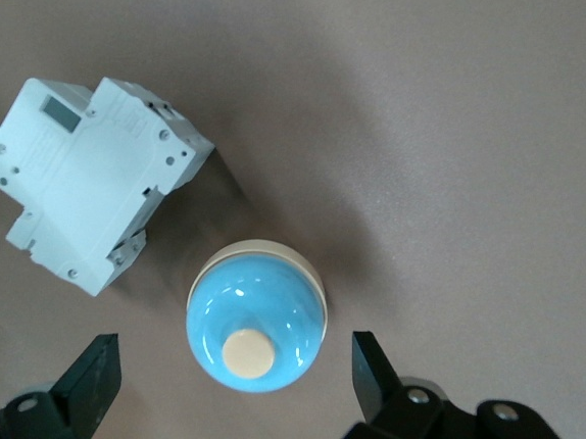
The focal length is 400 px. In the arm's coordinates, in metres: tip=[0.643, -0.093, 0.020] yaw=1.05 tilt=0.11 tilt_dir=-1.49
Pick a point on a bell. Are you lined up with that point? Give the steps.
Bell: at (256, 327)
Spot straight below the gripper: (235, 339)
Error right in the image ≈ 0.011 m
Error up in the image ≈ 0.012 m
Image right, in the arm's axes = (cos(yaw), sin(yaw)) = (cos(1.05), sin(1.05)) = (0.498, 0.867)
Image up, in the arm's axes = (-sin(yaw), cos(yaw)) = (-0.867, 0.498)
Move = error right * image right + error up * image up = 0.011 * (0.498, 0.867) + 0.012 * (-0.867, 0.498) = (-0.005, 0.016) m
Target = tip + move = (0.643, -0.093) + (-0.005, 0.016) = (0.638, -0.077) m
Length of the move = sqrt((-0.005)^2 + 0.016^2) = 0.017 m
Lined up (within 0.02 m)? 0.017 < 0.02, so yes
